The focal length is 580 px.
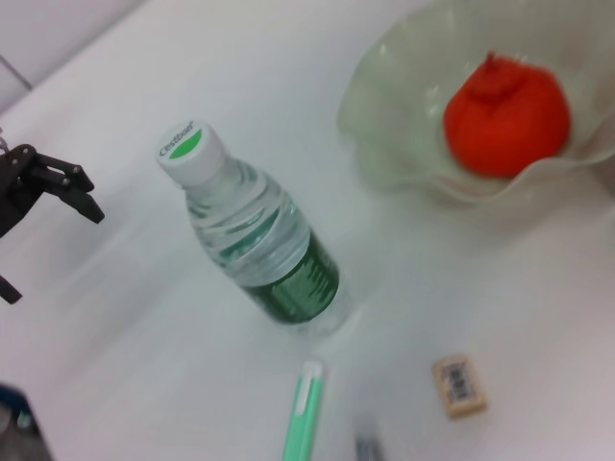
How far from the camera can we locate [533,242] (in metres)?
0.38

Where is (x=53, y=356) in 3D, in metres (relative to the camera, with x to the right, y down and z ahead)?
(-0.217, 0.104, 0.490)

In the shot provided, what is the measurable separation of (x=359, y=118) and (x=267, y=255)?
17.1cm

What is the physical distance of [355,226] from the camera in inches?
17.70

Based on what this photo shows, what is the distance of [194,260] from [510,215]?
0.838 ft

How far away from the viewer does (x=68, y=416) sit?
44.9 centimetres

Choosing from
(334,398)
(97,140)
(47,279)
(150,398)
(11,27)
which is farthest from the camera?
(11,27)

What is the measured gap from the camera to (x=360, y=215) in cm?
45.3

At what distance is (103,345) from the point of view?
0.48 metres

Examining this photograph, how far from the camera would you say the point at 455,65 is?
487mm

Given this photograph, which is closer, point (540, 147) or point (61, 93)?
point (540, 147)

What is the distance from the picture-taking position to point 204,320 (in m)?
0.45

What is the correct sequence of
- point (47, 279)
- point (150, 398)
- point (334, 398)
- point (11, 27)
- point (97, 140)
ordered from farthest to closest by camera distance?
1. point (11, 27)
2. point (97, 140)
3. point (47, 279)
4. point (150, 398)
5. point (334, 398)

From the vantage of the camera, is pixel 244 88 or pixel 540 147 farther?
pixel 244 88

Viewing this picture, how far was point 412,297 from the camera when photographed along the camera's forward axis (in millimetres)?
394

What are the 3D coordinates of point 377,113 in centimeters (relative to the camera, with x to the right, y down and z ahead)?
(5.0, -9.4, 46.1)

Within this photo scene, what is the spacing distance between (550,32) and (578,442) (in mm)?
306

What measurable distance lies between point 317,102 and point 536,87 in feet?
0.73

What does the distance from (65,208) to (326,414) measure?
37.9 cm

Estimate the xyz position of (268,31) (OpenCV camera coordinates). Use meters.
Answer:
(-0.051, -0.227, 0.662)

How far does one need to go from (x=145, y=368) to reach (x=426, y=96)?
1.025ft

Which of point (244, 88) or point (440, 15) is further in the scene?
point (244, 88)

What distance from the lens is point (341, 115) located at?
44.8 cm
